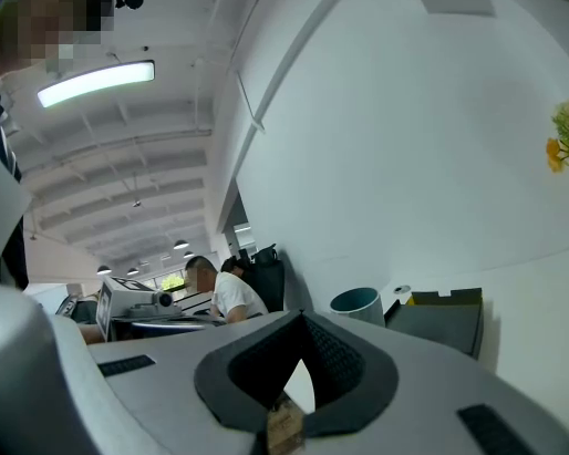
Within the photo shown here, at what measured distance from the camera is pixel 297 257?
1315mm

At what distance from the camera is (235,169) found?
1.90 meters

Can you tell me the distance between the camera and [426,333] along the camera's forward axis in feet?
0.70

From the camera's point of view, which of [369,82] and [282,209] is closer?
[369,82]

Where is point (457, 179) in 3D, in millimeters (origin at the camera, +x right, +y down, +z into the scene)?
(511, -142, 335)

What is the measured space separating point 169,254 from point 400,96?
6.23 metres

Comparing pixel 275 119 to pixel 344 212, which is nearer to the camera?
pixel 344 212

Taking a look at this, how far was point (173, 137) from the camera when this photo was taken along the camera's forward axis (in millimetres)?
2290

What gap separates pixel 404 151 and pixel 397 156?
0.104ft

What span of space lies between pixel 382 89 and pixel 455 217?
0.52m

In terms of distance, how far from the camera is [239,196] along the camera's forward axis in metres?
2.79

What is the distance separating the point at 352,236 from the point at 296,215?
47.6 cm

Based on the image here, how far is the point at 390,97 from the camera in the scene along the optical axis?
0.43m

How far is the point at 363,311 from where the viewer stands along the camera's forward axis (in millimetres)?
199

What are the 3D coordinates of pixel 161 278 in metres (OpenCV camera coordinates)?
(-4.069, 1.663, 4.822)

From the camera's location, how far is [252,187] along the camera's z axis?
170.4 cm

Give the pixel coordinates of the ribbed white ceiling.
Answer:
(116, 159)

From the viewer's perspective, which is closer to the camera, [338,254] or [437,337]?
[437,337]
